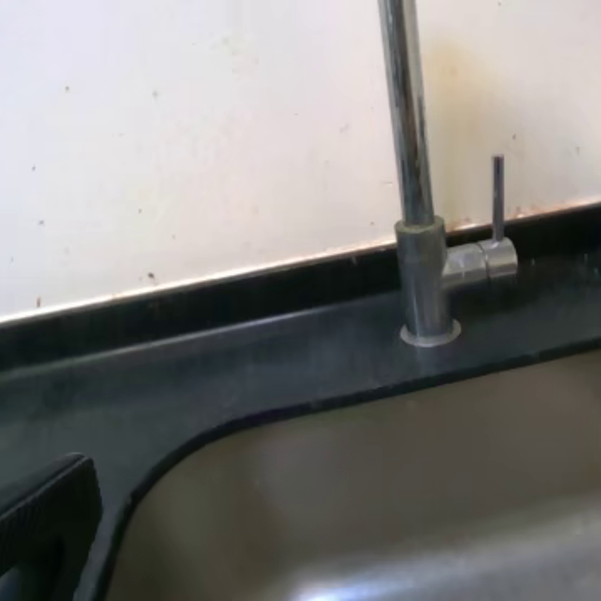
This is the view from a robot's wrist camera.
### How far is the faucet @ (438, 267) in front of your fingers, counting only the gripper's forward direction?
29.2 centimetres

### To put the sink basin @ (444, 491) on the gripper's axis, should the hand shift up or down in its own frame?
down

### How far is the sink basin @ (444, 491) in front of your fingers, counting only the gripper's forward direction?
24.0 centimetres

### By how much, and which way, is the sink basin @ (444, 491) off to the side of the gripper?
6.0 centimetres right

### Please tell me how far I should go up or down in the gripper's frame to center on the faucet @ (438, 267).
9.1 centimetres down

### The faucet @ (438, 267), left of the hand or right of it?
right

